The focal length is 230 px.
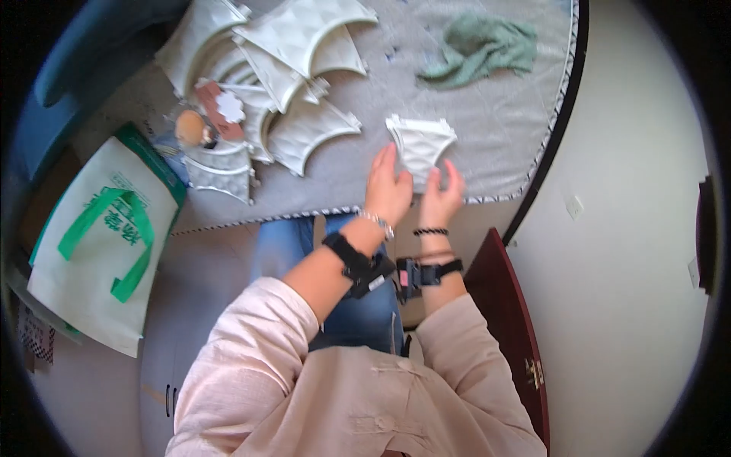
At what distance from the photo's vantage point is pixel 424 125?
322mm

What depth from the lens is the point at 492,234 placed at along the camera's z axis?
1.192 metres

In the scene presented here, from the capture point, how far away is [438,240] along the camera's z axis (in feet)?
1.151

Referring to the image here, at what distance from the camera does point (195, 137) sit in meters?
0.256

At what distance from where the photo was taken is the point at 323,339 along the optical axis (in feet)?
1.514

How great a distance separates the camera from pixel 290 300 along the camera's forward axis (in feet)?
0.764

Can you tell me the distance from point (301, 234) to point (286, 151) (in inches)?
9.19

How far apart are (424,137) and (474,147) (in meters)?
0.121

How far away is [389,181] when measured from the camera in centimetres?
29.4

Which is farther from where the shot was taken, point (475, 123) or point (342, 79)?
point (475, 123)

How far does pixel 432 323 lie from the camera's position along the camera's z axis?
0.320m

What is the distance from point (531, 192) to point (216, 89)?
1314 mm

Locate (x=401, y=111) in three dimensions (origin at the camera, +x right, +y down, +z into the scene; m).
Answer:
(0.065, -0.195, 0.321)

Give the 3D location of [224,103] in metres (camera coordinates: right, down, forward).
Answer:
(-0.171, -0.170, 0.224)

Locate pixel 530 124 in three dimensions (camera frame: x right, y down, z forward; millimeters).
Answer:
(320, -211, 311)

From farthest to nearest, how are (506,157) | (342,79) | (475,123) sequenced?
(506,157) → (475,123) → (342,79)

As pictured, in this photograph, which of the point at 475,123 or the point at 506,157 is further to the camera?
the point at 506,157

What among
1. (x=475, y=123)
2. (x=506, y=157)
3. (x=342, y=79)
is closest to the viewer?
(x=342, y=79)

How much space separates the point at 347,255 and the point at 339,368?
0.422ft

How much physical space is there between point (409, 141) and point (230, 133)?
0.876 ft

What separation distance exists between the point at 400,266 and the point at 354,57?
329mm

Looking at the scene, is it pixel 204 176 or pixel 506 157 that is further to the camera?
pixel 506 157

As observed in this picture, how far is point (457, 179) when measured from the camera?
0.357 metres
